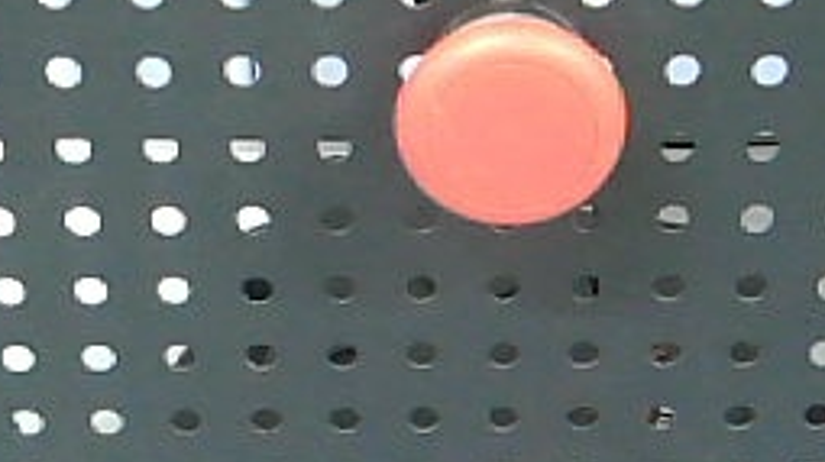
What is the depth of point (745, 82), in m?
0.28
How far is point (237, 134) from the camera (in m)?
0.29
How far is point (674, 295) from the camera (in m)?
0.31
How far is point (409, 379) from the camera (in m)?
0.32
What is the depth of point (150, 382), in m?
0.32
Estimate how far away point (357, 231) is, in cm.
29.9
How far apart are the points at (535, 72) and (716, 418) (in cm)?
10.0
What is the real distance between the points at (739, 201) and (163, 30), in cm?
11.0
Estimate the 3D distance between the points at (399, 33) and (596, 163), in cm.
4.3
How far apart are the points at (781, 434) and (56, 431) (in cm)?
14.6
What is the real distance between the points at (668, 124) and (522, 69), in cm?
4.2
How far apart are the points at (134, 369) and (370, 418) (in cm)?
4.8
